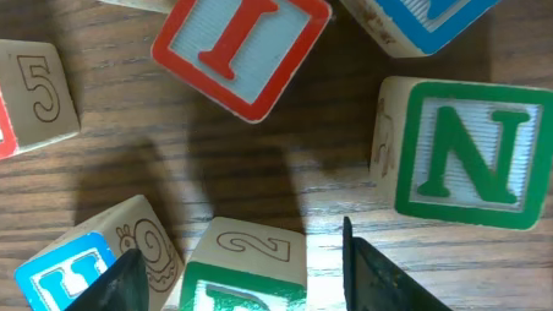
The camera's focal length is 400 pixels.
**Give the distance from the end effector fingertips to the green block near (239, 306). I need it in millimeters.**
6 mm

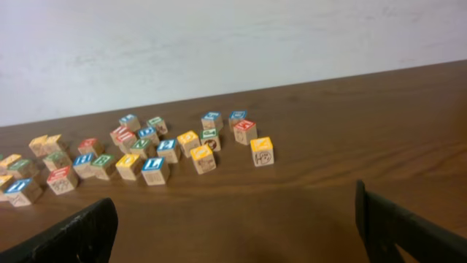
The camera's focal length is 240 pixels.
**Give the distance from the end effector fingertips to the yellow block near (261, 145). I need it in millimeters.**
262 mm

